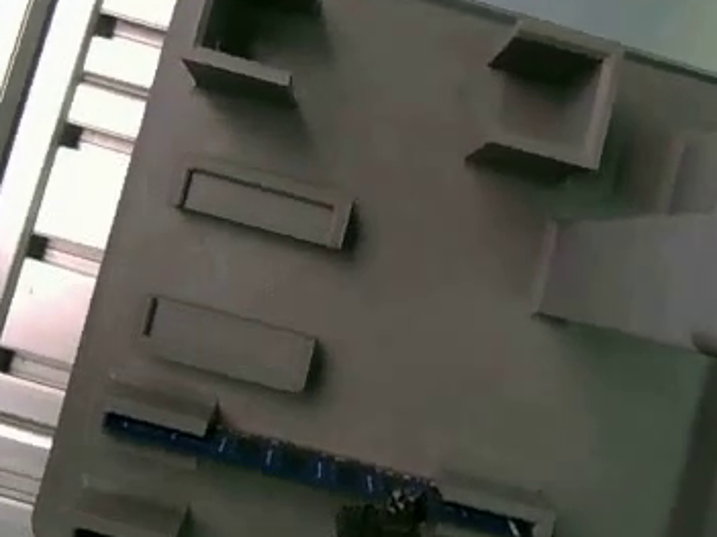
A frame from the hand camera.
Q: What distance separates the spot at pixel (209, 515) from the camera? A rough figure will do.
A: The camera is 27 cm from the spot at pixel (209, 515).
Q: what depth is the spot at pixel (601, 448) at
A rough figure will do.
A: Roughly 28 cm from the viewpoint.
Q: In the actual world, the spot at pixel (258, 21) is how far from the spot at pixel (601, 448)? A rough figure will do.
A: Around 18 cm.
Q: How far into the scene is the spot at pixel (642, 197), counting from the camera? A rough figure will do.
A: That's 28 cm.
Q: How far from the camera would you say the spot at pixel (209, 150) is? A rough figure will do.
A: Depth: 27 cm.
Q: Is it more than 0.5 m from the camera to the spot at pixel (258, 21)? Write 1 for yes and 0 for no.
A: 0
